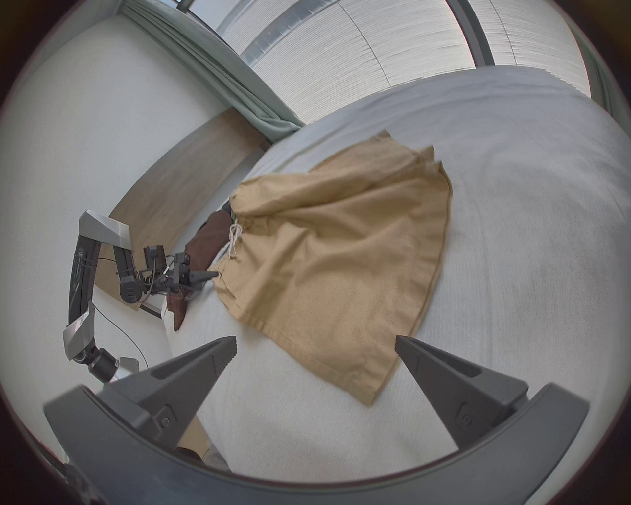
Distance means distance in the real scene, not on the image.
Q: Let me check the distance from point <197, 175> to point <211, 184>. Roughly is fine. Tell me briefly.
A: That's roughly 108 millimetres.
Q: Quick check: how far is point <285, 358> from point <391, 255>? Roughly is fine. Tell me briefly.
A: Looks like 155 millimetres.
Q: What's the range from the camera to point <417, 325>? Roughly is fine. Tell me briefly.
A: Maybe 115 millimetres.
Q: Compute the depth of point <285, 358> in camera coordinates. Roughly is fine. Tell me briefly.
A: Estimated at 166 millimetres.
